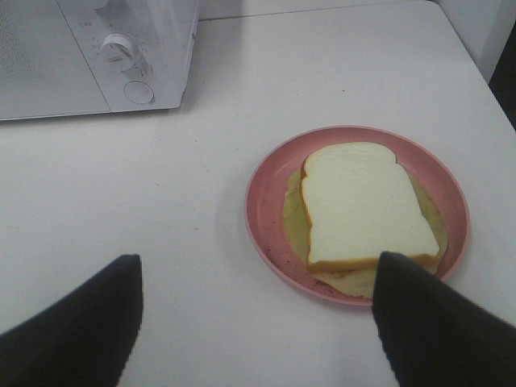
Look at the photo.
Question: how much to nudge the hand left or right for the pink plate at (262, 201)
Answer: 11 millimeters right

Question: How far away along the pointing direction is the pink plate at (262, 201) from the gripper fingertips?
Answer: 289 millimeters

